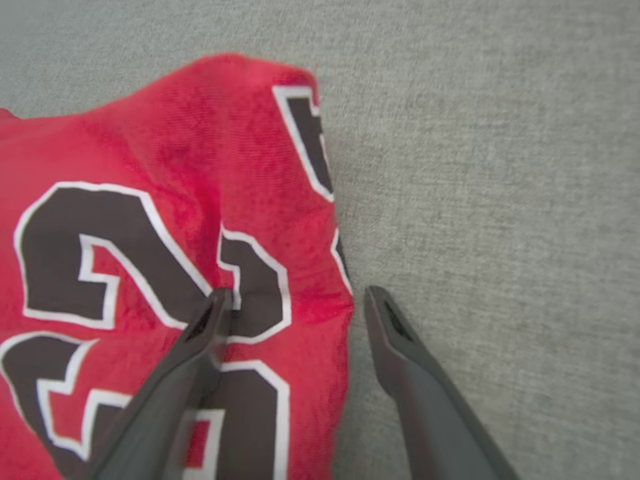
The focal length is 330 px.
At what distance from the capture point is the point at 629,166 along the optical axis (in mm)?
91

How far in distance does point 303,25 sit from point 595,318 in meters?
0.142

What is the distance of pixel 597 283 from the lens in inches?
3.38

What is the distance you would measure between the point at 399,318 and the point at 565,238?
0.048m

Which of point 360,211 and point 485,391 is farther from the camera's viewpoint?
point 360,211

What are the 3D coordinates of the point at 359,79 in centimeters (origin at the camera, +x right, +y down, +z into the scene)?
(1.4, -5.6, 12.1)

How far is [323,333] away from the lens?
91 millimetres

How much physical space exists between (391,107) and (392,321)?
0.070 meters

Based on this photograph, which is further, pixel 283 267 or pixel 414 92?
pixel 414 92

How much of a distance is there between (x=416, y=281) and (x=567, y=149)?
54 millimetres

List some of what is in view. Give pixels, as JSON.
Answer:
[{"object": "garment", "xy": [133, 199]}]

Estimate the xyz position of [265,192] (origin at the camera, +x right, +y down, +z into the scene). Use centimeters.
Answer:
(-1.5, -1.3, 8.9)

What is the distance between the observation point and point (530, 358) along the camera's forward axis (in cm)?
8.5

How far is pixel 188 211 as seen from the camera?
0.101m

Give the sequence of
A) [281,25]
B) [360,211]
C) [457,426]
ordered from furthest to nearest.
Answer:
[281,25] → [360,211] → [457,426]

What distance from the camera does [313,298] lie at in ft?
0.313

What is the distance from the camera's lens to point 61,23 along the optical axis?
187 mm

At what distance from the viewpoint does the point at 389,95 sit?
116 millimetres
